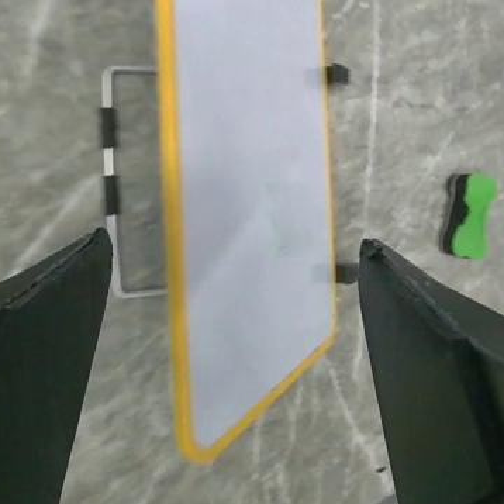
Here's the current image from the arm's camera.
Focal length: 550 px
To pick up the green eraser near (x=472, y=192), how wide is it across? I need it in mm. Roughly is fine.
~33 mm
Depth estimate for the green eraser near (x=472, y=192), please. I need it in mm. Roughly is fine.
~462 mm
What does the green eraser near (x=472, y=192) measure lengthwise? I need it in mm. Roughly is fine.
~70 mm
